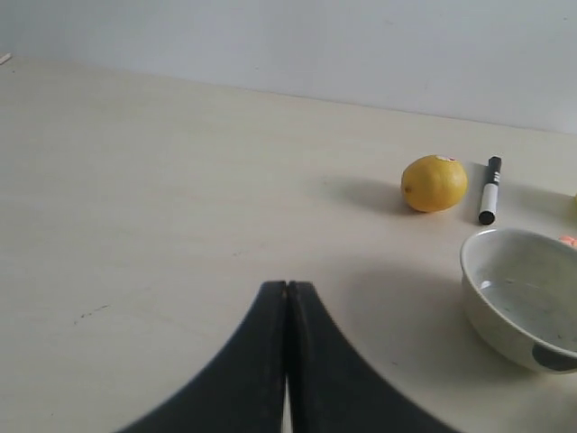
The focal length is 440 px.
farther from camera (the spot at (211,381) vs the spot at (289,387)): the spot at (289,387)
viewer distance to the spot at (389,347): 32.7 centimetres
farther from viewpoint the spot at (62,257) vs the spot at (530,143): the spot at (530,143)
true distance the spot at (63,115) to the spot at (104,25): 16.5 centimetres
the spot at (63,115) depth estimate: 52.9 centimetres
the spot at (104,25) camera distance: 61.7 centimetres
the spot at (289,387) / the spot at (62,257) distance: 30.9 centimetres
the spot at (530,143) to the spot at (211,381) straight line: 69.8 centimetres
